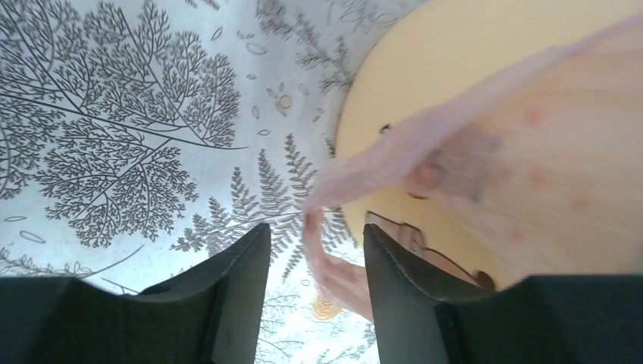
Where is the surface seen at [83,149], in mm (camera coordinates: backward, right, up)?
(-133, -99, 15)

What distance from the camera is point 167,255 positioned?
168 millimetres

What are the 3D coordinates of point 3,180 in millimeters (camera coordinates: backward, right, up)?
(-121, -120, 2)

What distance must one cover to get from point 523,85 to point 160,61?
0.142 meters

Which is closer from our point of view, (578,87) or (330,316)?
(578,87)

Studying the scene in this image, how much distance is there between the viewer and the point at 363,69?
0.203 metres

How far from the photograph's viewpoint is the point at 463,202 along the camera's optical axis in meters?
0.124

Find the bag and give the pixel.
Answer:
[328, 262]

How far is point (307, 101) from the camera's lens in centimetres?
19.3

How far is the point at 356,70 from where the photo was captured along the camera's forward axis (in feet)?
0.683

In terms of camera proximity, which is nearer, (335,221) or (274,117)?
(274,117)

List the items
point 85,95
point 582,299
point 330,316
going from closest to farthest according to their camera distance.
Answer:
1. point 582,299
2. point 85,95
3. point 330,316

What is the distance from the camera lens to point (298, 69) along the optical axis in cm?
18.3

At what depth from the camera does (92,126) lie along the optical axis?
133 mm

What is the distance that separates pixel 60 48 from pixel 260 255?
108mm

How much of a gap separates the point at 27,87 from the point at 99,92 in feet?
0.071

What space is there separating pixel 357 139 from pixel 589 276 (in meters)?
0.165

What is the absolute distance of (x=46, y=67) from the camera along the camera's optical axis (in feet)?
0.393
